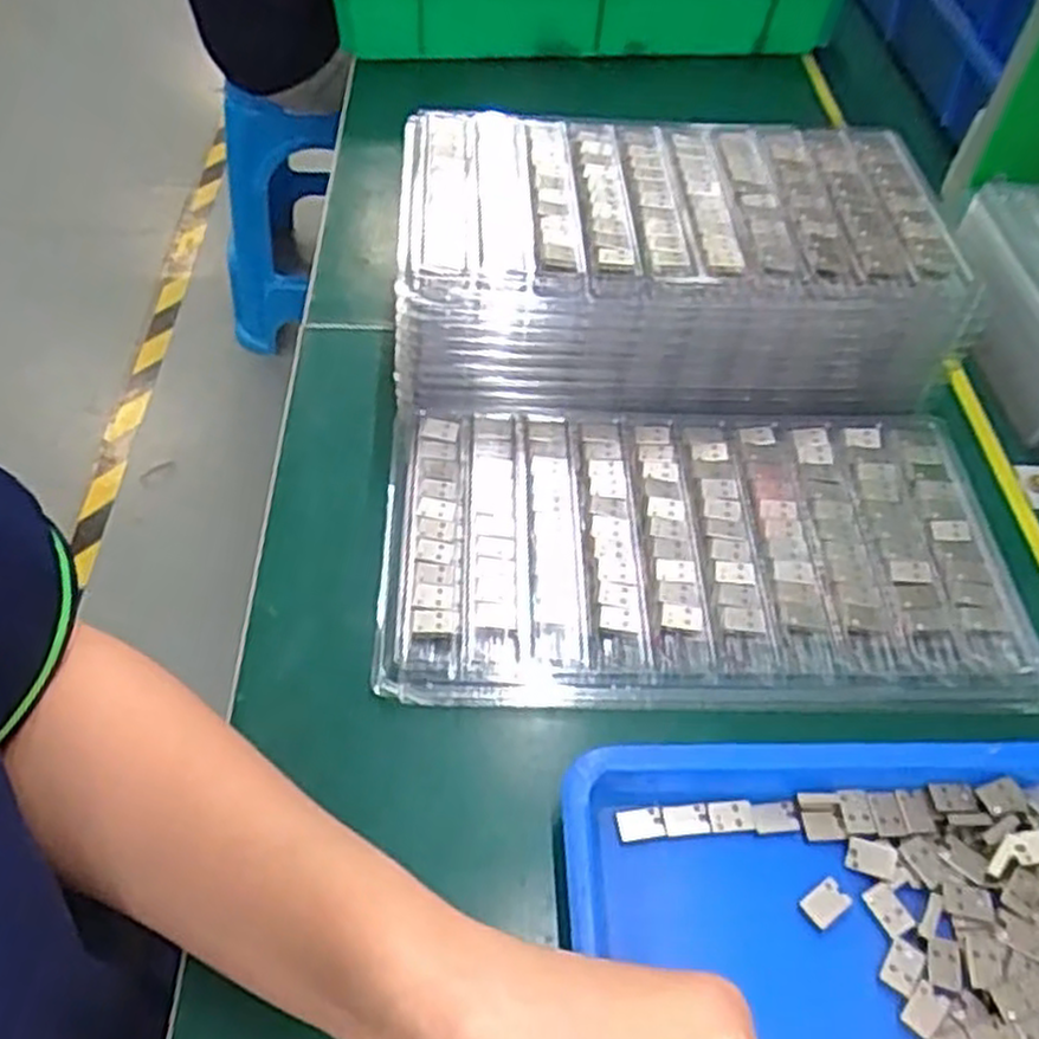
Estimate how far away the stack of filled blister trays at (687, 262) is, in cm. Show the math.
Endpoints: (396, 281), (981, 289)
True size: about 32.8 cm
Apparent size = sqrt((981 - 396)^2 + (289 - 281)^2) = 585 px
Focal length: about 890 px
Depth = focal length * true size / apparent size = 890 * 32.8 / 585 = 49.9 cm
